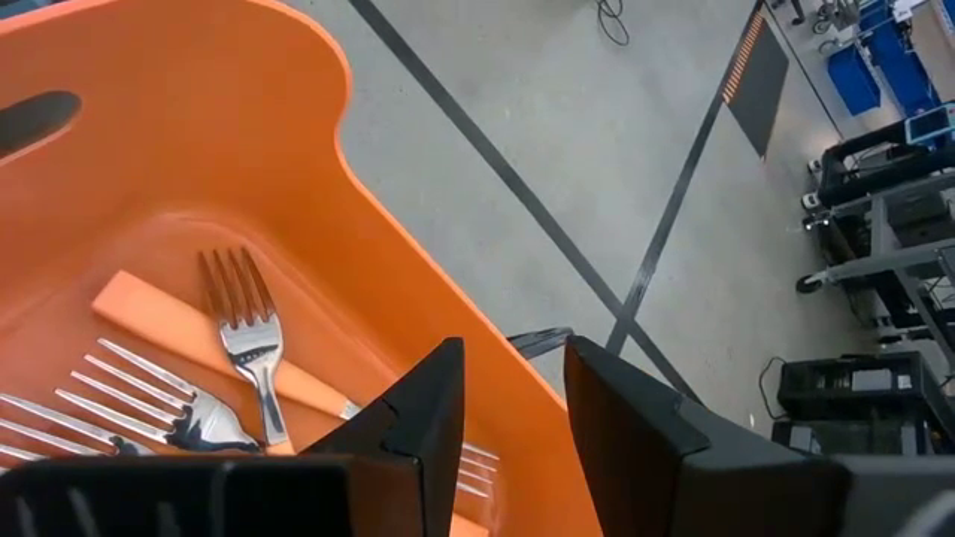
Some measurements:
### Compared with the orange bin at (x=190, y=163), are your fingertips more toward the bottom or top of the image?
Bottom.

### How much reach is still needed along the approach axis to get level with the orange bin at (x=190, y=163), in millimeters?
Approx. 92 millimeters.

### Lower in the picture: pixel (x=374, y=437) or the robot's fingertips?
Pixel (x=374, y=437).

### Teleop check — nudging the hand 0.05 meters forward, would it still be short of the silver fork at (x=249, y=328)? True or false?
True.

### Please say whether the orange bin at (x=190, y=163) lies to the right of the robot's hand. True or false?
False.

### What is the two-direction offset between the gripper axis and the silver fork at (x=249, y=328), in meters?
0.110 meters to the left, 0.044 meters down.

